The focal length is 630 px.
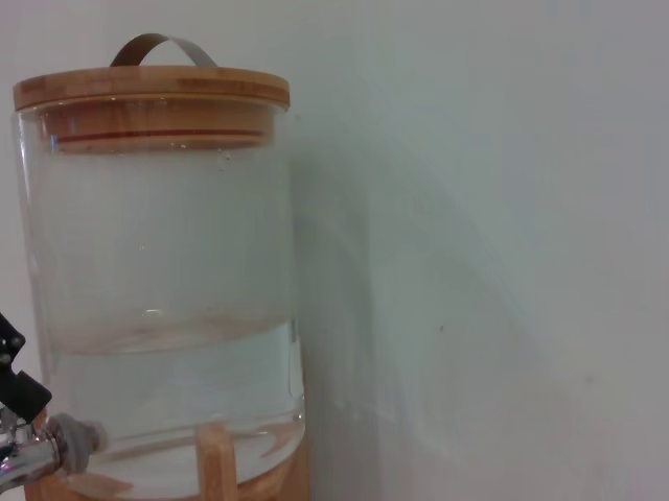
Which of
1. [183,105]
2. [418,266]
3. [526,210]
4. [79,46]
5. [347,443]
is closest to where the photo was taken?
[183,105]

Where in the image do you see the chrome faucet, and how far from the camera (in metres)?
(47, 450), 0.326 metres

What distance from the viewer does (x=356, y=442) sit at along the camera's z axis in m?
0.477

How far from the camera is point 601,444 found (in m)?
0.376

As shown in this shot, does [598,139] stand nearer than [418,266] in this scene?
Yes

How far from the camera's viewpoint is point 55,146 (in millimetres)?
317

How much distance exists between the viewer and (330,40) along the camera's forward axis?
43.7cm

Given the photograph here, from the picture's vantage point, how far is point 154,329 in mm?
332

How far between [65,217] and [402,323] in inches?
8.88

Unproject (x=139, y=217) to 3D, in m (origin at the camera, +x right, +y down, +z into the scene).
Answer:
(-0.103, -0.019, 0.324)

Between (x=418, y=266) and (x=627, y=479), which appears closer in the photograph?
(x=627, y=479)

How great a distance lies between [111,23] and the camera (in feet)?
1.823

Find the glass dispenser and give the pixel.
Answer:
(158, 262)

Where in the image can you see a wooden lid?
(151,90)

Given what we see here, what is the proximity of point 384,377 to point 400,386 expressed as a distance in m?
0.014

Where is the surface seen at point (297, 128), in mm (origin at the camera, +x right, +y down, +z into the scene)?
(-32, -92, 463)

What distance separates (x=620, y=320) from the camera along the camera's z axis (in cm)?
36.0

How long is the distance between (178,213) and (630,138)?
9.62 inches

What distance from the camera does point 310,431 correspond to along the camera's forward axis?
0.501 meters

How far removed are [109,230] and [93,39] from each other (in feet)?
1.060
